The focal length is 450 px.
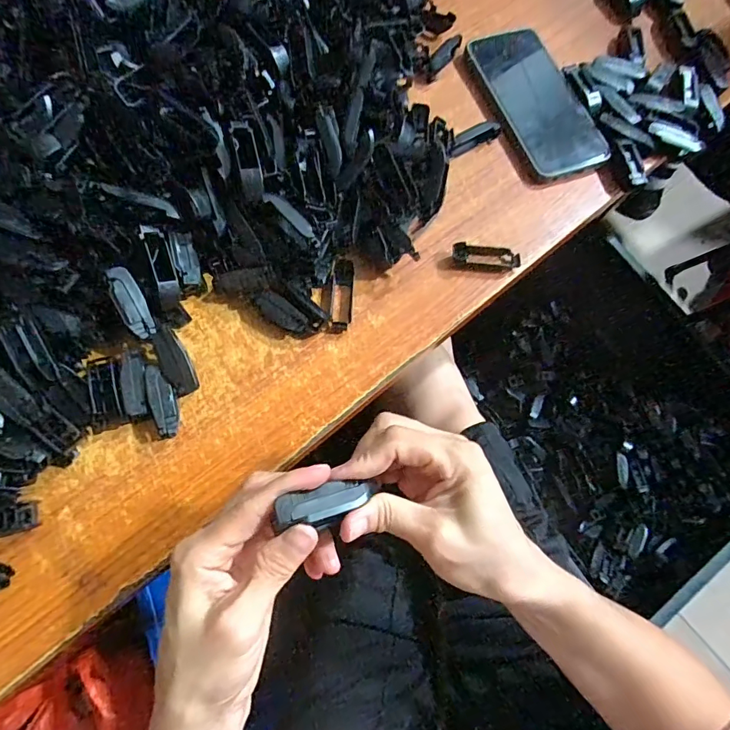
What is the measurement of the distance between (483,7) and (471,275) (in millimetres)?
320

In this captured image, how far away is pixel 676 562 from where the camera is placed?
644 millimetres

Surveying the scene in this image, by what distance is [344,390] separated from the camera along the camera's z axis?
33.0cm

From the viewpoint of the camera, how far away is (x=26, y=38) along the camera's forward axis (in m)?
0.308

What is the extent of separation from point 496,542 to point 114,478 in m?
0.241

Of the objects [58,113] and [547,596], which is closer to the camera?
[547,596]

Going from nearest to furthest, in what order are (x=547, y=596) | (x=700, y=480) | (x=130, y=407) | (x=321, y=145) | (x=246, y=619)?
(x=246, y=619) < (x=547, y=596) < (x=130, y=407) < (x=321, y=145) < (x=700, y=480)

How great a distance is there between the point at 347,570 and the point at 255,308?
27.1 cm

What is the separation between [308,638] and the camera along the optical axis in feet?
1.373

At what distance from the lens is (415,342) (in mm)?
345

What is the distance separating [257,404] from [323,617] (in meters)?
0.238

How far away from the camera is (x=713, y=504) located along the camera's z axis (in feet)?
2.213

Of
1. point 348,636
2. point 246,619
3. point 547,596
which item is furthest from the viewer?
point 348,636

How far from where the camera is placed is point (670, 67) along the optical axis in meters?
0.432

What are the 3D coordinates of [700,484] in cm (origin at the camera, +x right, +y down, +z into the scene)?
(50.5, 17.9, 67.9)

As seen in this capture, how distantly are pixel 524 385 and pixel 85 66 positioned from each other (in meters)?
0.700

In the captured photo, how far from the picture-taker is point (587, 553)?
655mm

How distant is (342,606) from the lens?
1.405ft

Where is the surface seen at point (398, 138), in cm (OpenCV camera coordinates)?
(2.7, -18.1, 36.0)

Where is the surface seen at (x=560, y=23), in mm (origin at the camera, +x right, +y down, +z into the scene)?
(202, -354, 468)

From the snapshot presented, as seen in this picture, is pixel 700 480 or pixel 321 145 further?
pixel 700 480

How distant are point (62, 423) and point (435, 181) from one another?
0.315m

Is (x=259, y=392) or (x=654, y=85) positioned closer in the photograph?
(x=259, y=392)
